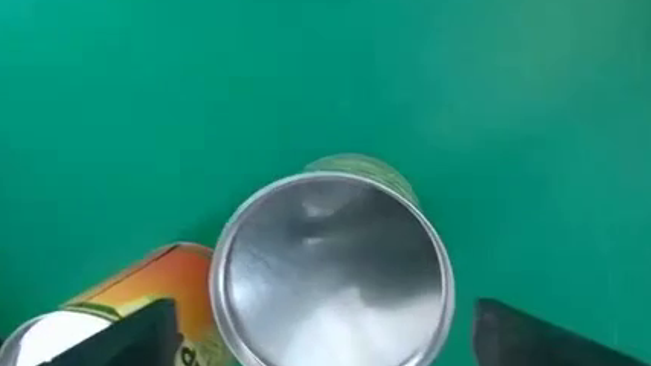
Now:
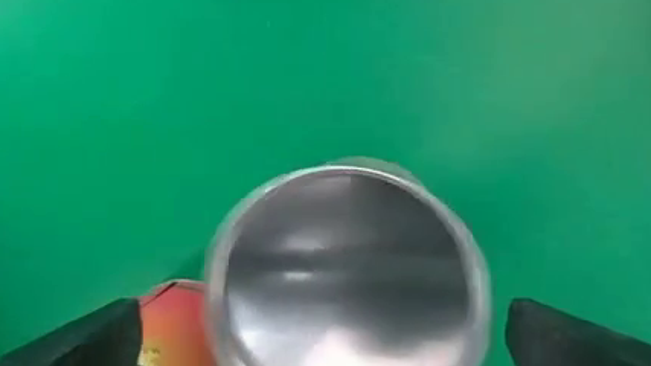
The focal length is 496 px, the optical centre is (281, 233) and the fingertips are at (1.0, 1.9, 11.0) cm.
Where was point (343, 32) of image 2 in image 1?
[344, 27]
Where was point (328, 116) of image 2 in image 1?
[326, 105]
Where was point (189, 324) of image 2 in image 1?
[192, 283]
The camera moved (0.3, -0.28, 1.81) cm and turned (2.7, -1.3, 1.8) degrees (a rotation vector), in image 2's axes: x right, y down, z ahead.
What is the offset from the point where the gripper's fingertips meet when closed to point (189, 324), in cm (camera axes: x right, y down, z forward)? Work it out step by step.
In image 1: (192, 283)
Lens distortion: small
Corrected for the turn = (192, 283) rotated by (-2.7, 1.3, -1.8) degrees = (205, 309)
Disparity in x = 205 − 189 = 16 px
Pixels from centre = 205 − 281 = -76 px
Depth = (focal length × move right − pixels from centre × move ahead) ÷ disparity = (496 × 0.3 − (-76) × 1.81) ÷ 16 = (148.8 − (-137.56)) ÷ 16 = 286.36 ÷ 16 = 17.9 cm
Right of the camera = (x − centre x) × depth ÷ focal length = (189 − 281) × 17.9 ÷ 496 = -3.3 cm
Down from the camera = (y − centre y) × depth ÷ focal length = (324 − 233) × 17.9 ÷ 496 = 3.3 cm
From the fingertips = (right, down, depth) − fingertips = (-3.3, 3.3, 17.9) − (1.0, 1.9, 11.0) = (-4.3, 1.4, 6.9) cm
If I closed now, would that point be between the fingertips? no
